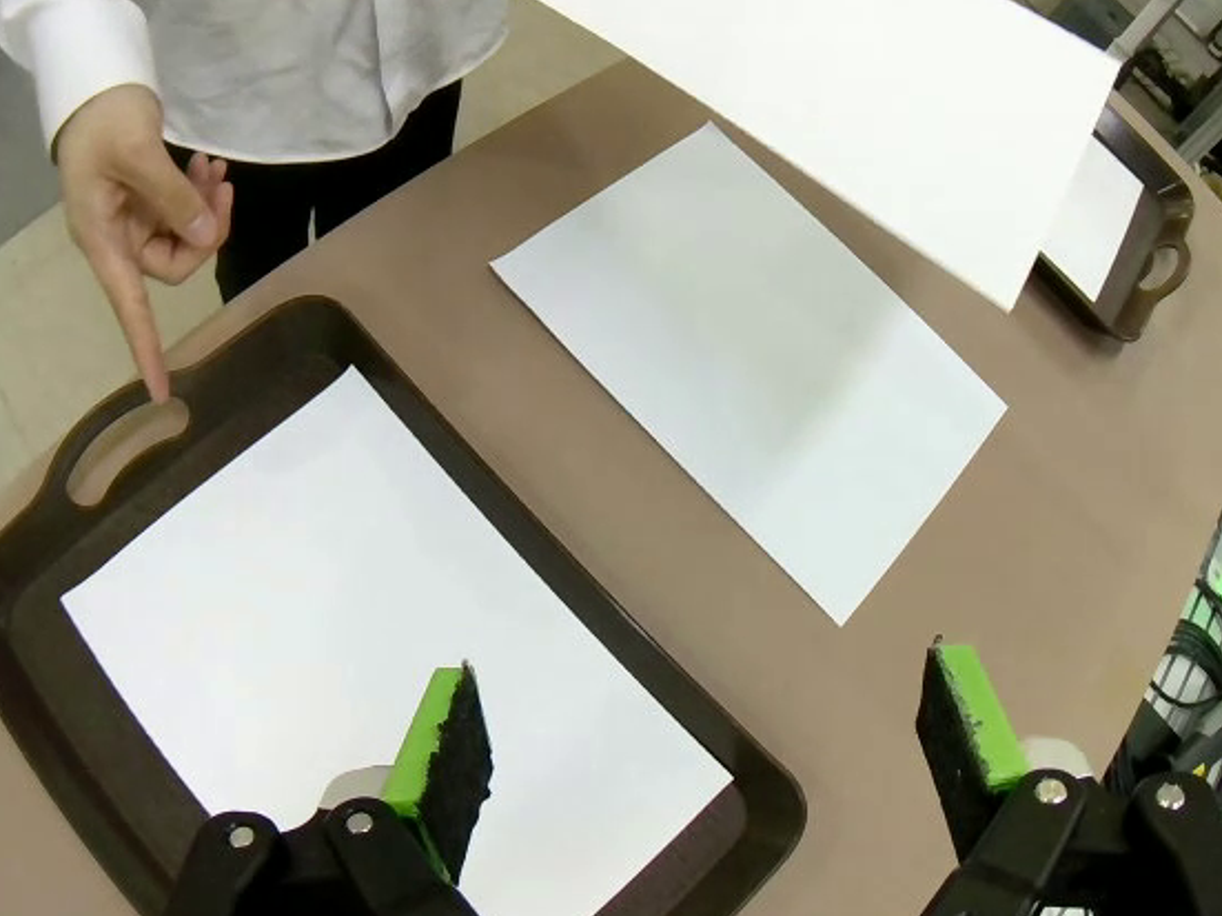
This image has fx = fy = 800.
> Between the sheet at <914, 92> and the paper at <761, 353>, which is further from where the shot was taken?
the paper
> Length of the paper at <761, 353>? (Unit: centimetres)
29.4 cm
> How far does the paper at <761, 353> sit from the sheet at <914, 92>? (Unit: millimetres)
201 mm
